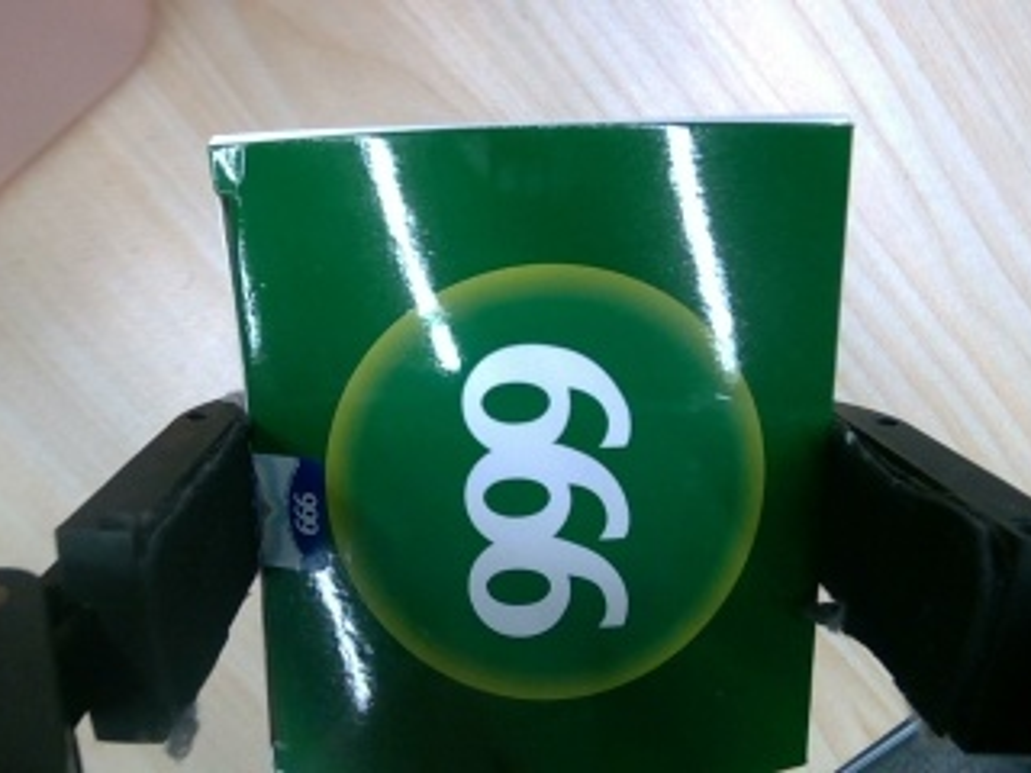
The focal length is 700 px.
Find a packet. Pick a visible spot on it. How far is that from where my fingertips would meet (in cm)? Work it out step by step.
Where the fingertips would meet: at (521, 426), depth ≈ 11.2 cm
Packet: at (536, 297), depth ≈ 8.0 cm
Forward = object depth - fingertip depth = 8.0 - 11.2 = -3.2 cm
Right of the fingertips ≈ -0.1 cm
Down from the fingertips ≈ -1.7 cm
Straight-line distance = √(forward² + right² + down²) = √((-3.2)² + (-0.1)² + (-1.7)²) = 3.6 cm
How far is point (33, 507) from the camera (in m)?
0.205
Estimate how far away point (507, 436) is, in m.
0.083
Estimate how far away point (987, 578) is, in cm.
6.3
